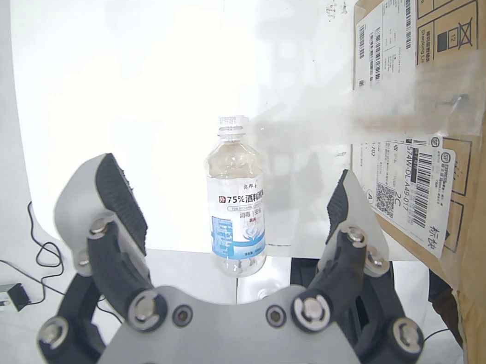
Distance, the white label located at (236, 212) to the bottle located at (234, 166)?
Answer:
I get 4 cm.
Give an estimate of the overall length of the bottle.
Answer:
Looks like 17 cm.
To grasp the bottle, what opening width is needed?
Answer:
Somewhere near 6 cm.
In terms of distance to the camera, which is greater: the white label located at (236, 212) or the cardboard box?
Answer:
The white label is deeper.
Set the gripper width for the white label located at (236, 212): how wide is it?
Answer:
I'd estimate 6 cm.
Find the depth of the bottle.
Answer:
The bottle sits about 21 cm away.
